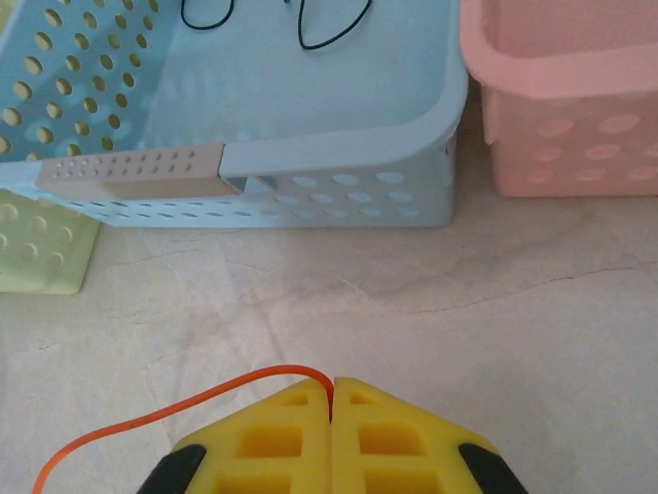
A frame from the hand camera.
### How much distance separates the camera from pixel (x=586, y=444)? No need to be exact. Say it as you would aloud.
One hundred thirty millimetres.

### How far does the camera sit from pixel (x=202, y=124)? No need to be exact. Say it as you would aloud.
Two hundred forty millimetres.

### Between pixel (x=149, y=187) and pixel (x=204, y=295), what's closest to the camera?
Pixel (x=149, y=187).

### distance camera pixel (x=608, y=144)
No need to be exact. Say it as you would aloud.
One hundred twelve millimetres.

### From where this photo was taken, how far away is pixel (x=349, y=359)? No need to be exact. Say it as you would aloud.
One hundred sixty-seven millimetres.

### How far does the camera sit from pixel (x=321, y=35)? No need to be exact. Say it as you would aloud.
Two hundred twenty-seven millimetres.

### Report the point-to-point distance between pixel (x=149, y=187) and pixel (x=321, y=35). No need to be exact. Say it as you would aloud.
One hundred fifty-two millimetres.

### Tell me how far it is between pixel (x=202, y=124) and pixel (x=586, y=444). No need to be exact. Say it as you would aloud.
Two hundred thirty-six millimetres.

